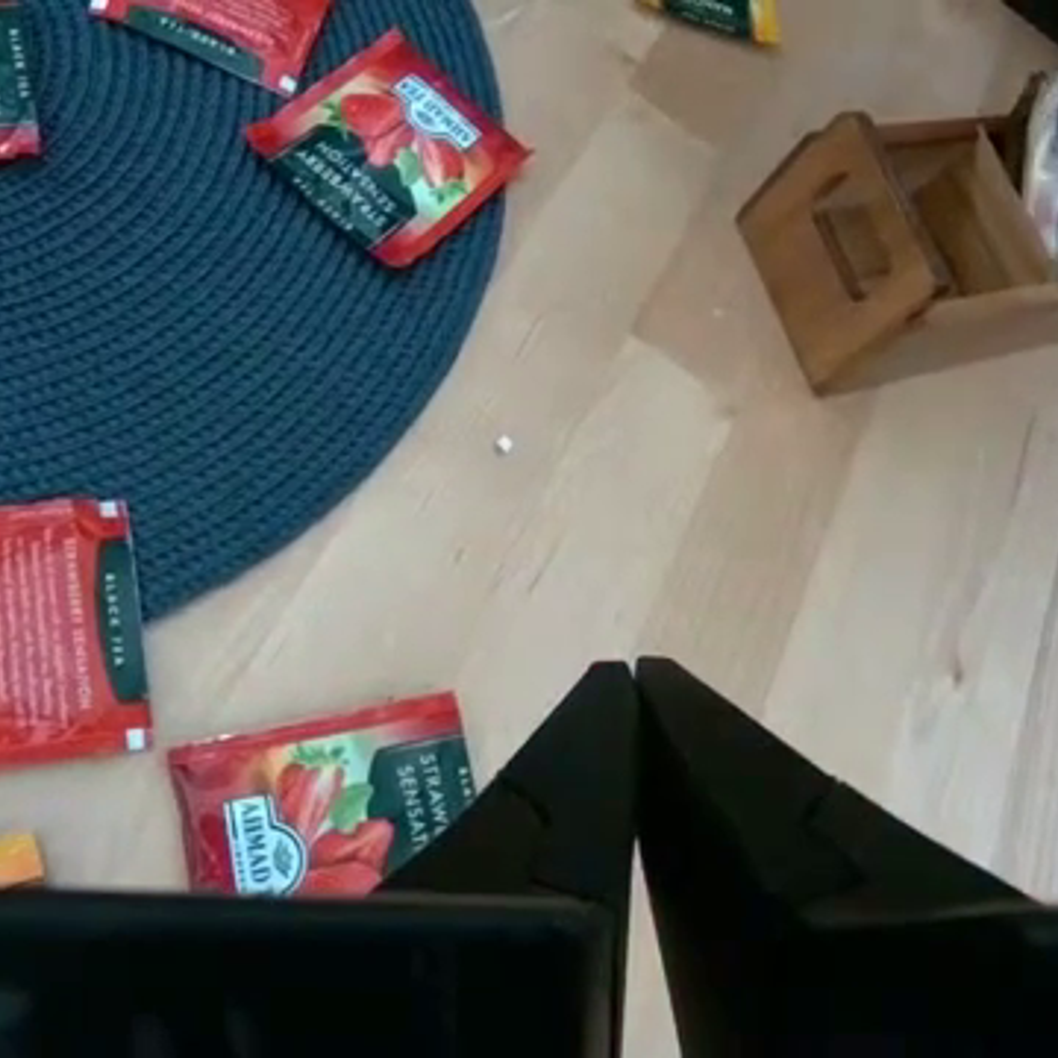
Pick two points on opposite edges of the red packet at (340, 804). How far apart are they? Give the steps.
True size: about 7.4 cm
Opposite edges: (187, 836), (472, 778)
Apparent size = sqrt((472 - 187)^2 + (836 - 778)^2) = 291 px
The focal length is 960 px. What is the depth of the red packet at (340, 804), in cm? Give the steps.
Depth = focal length * true size / apparent size = 960 * 7.4 / 291 = 24.4 cm
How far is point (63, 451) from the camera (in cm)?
25.0
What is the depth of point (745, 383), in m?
0.338
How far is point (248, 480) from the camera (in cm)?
26.6
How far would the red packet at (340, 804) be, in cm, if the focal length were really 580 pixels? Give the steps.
Depth = focal length * true size / apparent size = 580 * 7.4 / 291 = 14.7 cm
